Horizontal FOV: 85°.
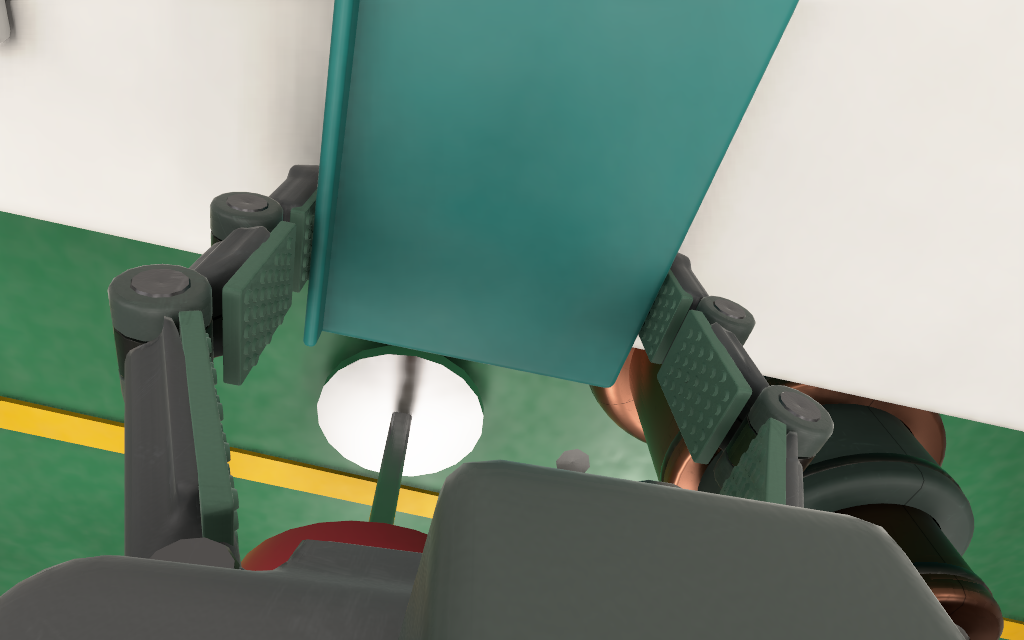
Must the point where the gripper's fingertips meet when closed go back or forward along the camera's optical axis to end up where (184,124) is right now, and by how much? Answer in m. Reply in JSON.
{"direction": "forward", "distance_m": 0.024}

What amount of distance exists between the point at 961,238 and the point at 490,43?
0.21 metres

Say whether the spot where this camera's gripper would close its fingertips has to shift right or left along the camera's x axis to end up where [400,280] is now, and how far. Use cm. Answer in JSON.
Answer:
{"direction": "left", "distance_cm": 2.7}

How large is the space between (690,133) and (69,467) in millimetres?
1723

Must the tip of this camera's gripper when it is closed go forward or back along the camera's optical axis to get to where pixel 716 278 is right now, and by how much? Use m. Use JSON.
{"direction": "forward", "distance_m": 0.064}

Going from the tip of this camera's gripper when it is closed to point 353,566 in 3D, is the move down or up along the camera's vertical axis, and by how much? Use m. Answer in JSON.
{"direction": "down", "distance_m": 0.041}

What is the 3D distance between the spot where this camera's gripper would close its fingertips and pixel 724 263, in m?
0.11

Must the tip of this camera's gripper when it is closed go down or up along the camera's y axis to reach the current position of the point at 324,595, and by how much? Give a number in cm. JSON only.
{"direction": "down", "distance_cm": 4.0}

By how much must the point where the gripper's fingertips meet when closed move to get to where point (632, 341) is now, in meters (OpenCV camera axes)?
(0.044, 0.024, 0.007)

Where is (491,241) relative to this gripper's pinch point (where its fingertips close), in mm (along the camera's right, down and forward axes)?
(0, -5, -14)

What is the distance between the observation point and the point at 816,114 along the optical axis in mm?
200

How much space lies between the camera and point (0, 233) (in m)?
1.04

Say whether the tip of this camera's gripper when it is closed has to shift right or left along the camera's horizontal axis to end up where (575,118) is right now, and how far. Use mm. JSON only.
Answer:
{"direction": "right", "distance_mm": 21}

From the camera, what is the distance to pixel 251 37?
0.595ft

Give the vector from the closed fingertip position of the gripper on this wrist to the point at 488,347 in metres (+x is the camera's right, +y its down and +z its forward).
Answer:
(-0.002, 0.026, 0.006)

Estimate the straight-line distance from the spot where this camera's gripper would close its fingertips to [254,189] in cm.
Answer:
10.2

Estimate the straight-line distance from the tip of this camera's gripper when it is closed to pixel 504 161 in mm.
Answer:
36

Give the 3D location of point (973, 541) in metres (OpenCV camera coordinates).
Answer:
(1.351, 0.648, 1.649)

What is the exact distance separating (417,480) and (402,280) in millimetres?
1360

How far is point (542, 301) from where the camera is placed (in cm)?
16.9
